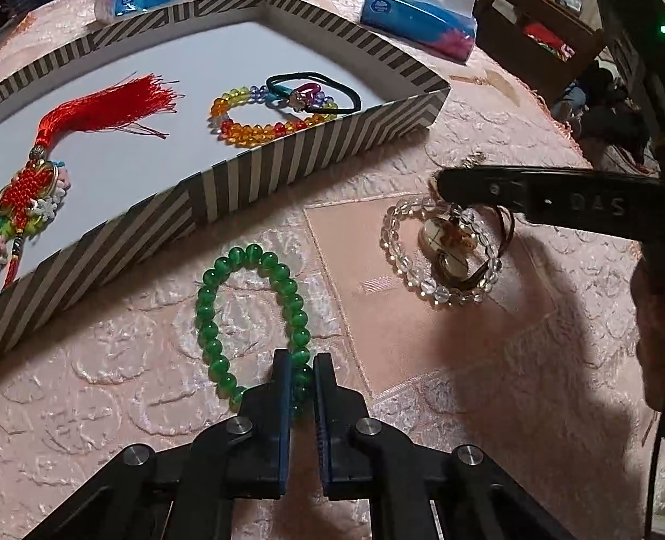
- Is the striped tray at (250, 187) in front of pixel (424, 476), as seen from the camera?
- No.
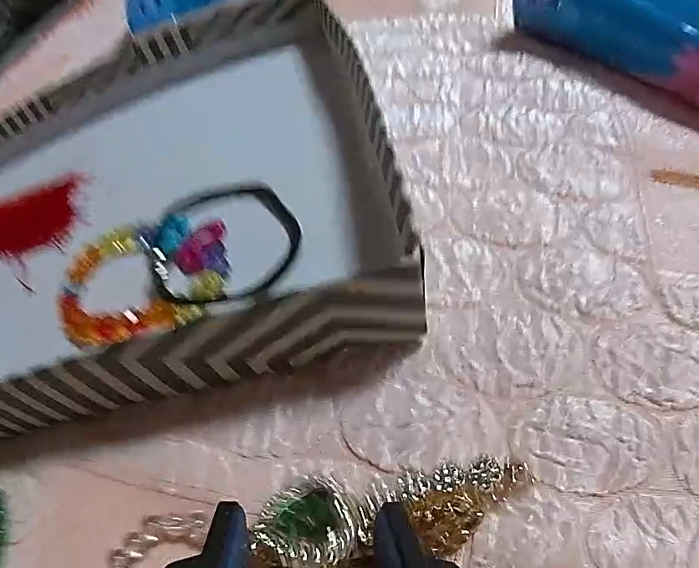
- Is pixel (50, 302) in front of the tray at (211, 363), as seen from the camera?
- No.
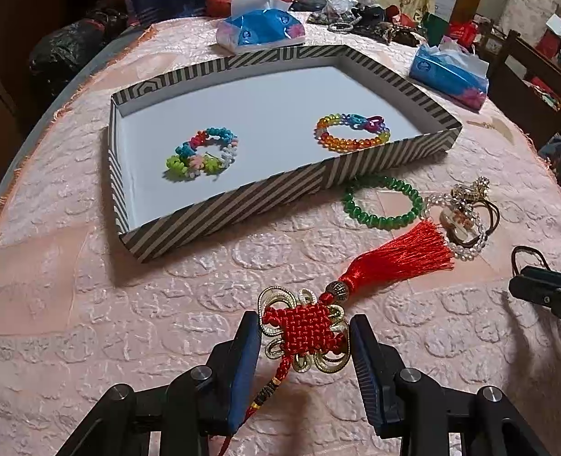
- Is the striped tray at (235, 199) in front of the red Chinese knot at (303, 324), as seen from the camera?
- No.
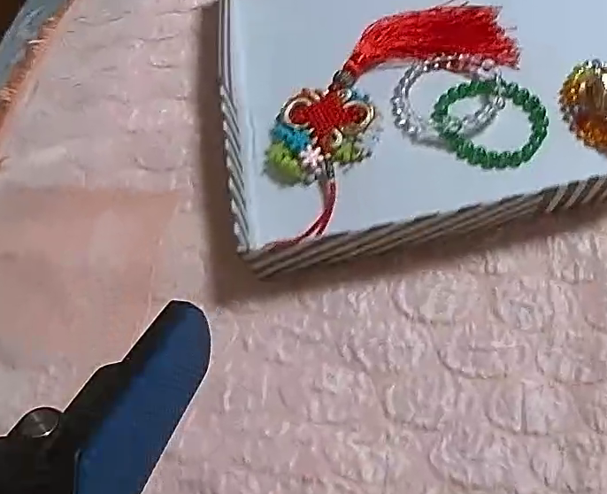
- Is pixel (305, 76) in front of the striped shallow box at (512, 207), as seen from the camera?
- No.
